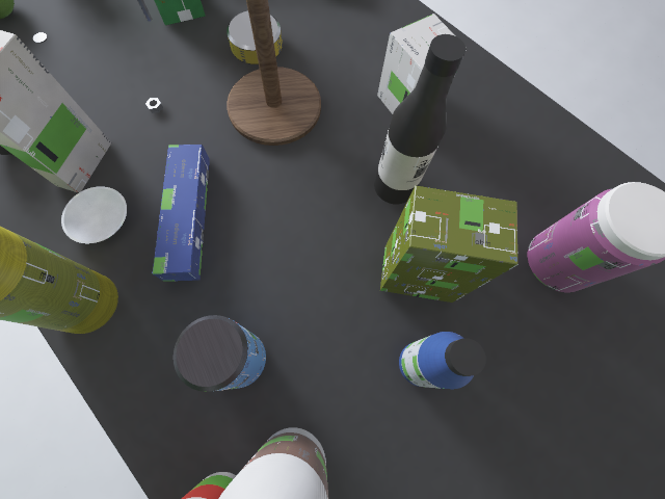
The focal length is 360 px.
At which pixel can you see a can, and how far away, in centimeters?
(217, 355), 31.8 centimeters

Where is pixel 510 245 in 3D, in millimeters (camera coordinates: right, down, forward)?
(156, -3, 315)

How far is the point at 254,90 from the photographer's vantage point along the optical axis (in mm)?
553

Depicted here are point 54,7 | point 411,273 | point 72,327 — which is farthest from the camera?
point 54,7

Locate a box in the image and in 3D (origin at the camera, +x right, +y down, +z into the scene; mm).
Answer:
[449,244], at (102, -4, 313)

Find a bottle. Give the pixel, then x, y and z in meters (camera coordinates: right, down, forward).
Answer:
[442,361], at (0.096, 0.098, 0.315)

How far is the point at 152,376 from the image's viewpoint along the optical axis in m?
0.42

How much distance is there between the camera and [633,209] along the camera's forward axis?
13.98 inches

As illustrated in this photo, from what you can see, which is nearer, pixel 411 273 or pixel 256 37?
pixel 411 273

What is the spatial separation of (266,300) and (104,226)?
0.24 m

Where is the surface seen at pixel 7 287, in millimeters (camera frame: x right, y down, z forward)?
(-269, 31, 298)

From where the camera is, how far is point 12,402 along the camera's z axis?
3.686 feet

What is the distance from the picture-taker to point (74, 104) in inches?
17.71

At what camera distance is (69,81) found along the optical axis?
565 millimetres

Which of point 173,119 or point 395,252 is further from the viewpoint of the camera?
point 173,119

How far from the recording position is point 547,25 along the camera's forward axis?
175.6 cm

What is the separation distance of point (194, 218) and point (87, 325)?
173mm

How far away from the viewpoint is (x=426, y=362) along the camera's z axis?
33.3 cm

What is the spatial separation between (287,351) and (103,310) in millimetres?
223

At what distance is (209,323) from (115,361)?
189 millimetres
